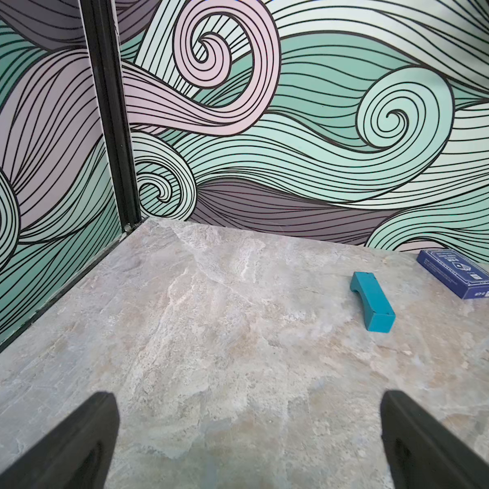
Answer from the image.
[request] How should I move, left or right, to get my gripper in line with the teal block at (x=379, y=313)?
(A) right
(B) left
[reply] A
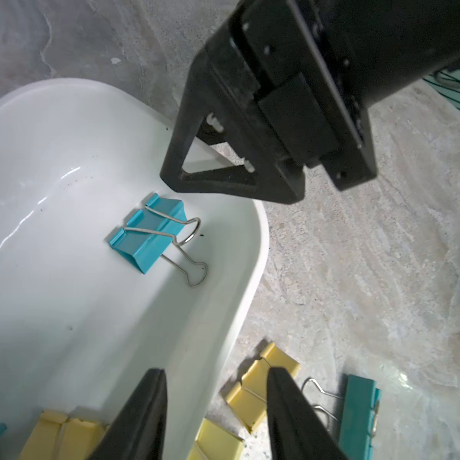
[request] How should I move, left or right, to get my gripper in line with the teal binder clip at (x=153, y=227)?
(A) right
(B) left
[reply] B
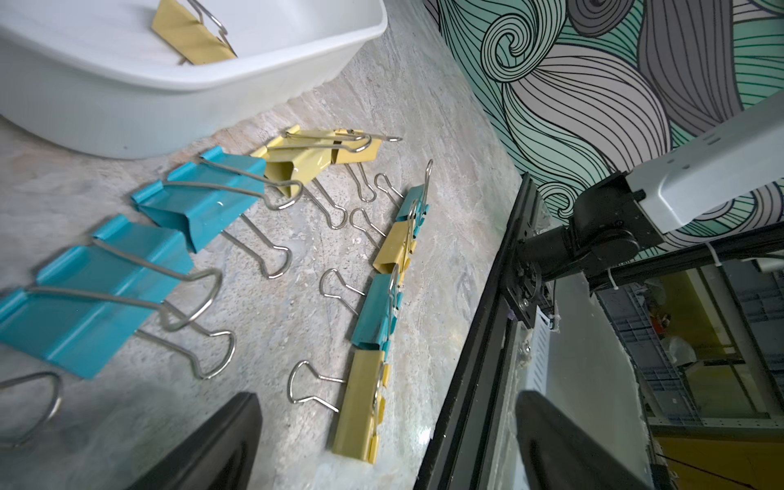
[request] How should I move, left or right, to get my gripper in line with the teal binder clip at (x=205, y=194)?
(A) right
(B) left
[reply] B
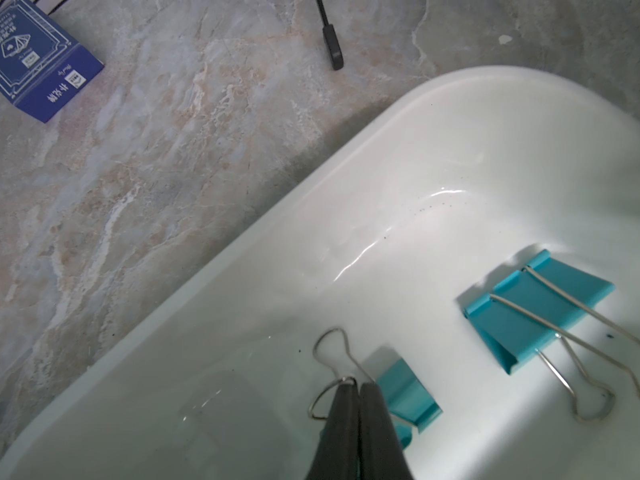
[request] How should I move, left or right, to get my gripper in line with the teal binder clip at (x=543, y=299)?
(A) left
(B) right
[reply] B
